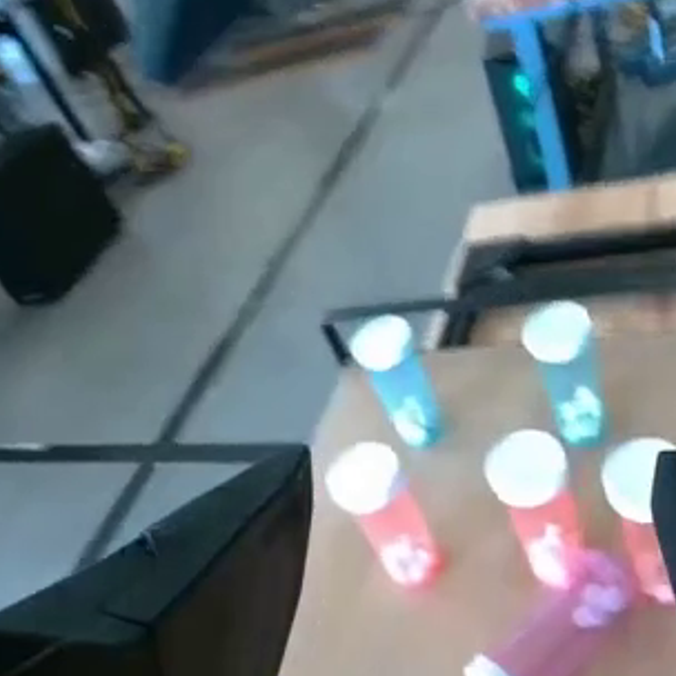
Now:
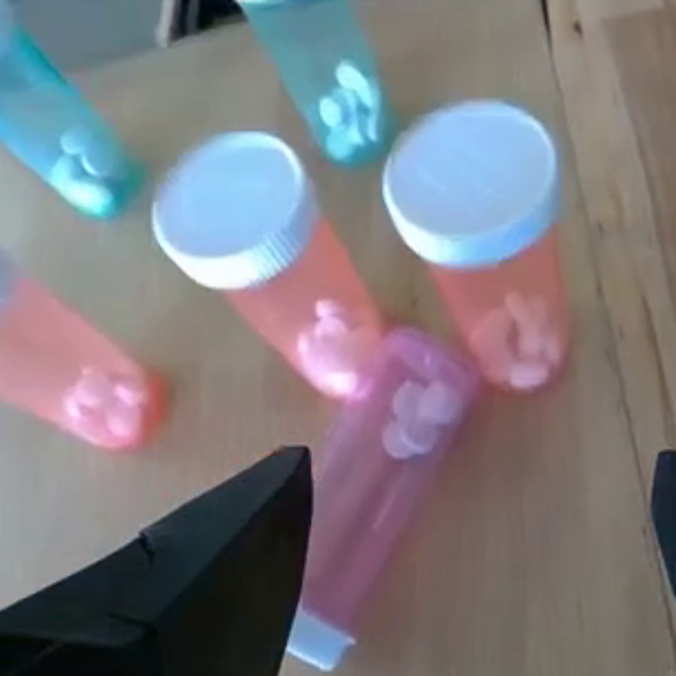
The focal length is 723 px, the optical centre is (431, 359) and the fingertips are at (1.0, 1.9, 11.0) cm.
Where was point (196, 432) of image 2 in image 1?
[456, 587]
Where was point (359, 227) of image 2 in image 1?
[578, 485]
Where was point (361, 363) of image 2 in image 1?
[567, 566]
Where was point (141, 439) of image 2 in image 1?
[424, 583]
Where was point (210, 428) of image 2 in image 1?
[465, 586]
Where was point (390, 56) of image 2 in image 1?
[612, 380]
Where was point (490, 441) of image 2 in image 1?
[639, 629]
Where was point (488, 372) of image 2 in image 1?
[643, 587]
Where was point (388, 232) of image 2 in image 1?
[597, 492]
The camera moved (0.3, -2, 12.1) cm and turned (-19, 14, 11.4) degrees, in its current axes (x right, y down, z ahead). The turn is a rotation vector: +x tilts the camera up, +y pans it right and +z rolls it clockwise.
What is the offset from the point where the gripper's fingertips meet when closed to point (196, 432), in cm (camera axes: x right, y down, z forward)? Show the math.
Match in image 1: (456, 587)
Lens distortion: small
Corrected for the turn = (456, 587) rotated by (19, -14, -11.4) degrees = (300, 351)
Shift in x = 300 - 196 = 104 px
Pixels from centre = 300 - 431 = -131 px
Depth = (focal length * move right - pixels from centre * move ahead) / shift = (723 * 0.3 - (-131) * 12.1) / 104 = (216.9 - (-1585.1)) / 104 = 1802 / 104 = 17.3 cm
Right of the camera = (x - centre x) * depth / focal length = (196 - 431) * 17.3 / 723 = -5.6 cm
Down from the camera = (y - centre y) * depth / focal length = (432 - 359) * 17.3 / 723 = 1.7 cm
Offset = (right, down, depth) - fingertips = (-5.6, 1.7, 17.3) - (1.0, 1.9, 11.0) = (-6.6, -0.2, 6.3) cm
Between the fingers? no
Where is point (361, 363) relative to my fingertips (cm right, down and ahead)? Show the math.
Match in image 1: (567, 566)
Lens distortion: small
Corrected for the turn = (567, 566) rotated by (19, -14, -11.4) degrees = (400, 308)
Shift in y = 308 - 363 = -55 px
Pixels from centre = 308 - 359 = -51 px
Depth = (focal length * move down - pixels from centre * move ahead) / shift = (723 * (-2) - (-51) * 12.1) / (-55) = (-1446 - (-617.1)) / (-55) = -828.9 / (-55) = 15.1 cm
Right of the camera = (x - centre x) * depth / focal length = (361 - 431) * 15.1 / 723 = -1.5 cm
Down from the camera = (y - centre y) * depth / focal length = (363 - 359) * 15.1 / 723 = 0.1 cm
Offset = (right, down, depth) - fingertips = (-1.5, 0.1, 15.1) - (1.0, 1.9, 11.0) = (-2.5, -1.8, 4.1) cm
Between the fingers? no
